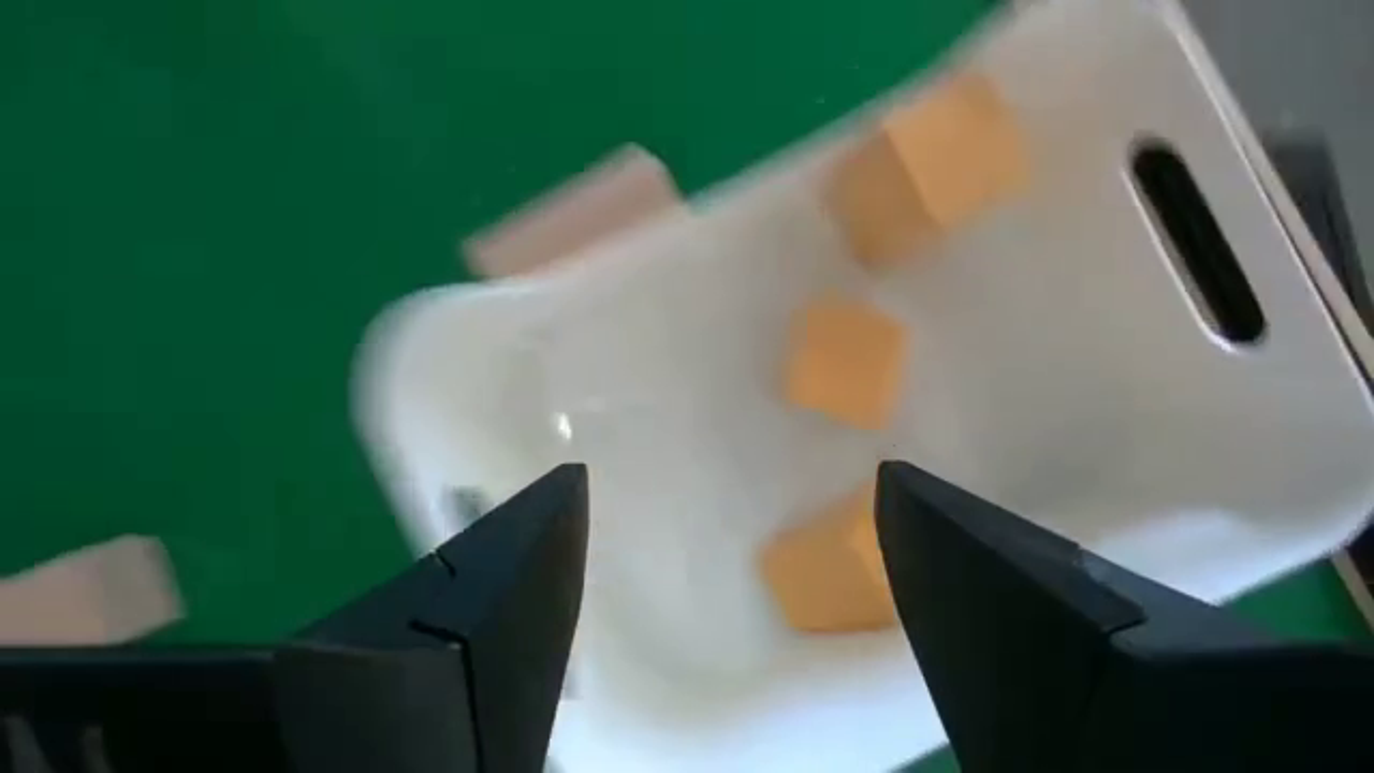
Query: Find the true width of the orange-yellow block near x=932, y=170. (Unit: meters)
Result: 0.032m
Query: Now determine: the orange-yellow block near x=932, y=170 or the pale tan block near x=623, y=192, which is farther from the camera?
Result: The pale tan block
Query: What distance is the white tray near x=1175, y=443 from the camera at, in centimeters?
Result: 20.6cm
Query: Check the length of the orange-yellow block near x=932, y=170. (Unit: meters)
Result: 0.055m
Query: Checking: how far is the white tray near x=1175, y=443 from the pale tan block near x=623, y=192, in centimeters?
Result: 18.5cm
